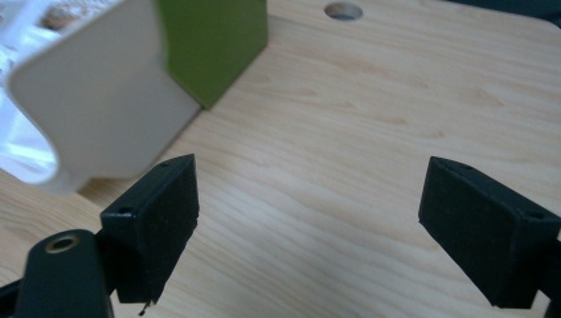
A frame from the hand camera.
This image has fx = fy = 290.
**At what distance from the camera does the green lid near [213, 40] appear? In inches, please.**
9.0

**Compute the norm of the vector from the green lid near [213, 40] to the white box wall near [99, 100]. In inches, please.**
4.2

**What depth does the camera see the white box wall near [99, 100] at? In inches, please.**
6.2

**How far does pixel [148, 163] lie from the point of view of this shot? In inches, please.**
8.6

